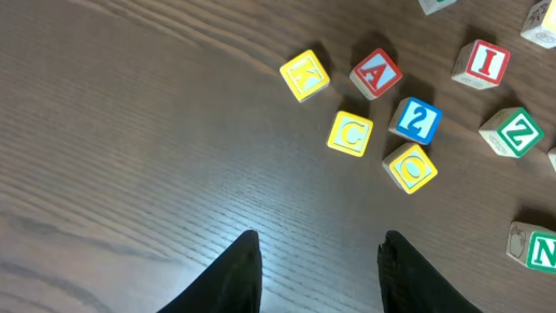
Sorting the image centre and the blue-framed block at <409, 127> by x descending, which comes first, the centre or the object?
(1) the centre
(2) the object
2
If I put my fingers on the left side of the blue-framed block at <409, 127>, from the camera's view, are they between the blue-framed block at <409, 127> and the yellow block at <304, 73>?
(1) no
(2) yes
2
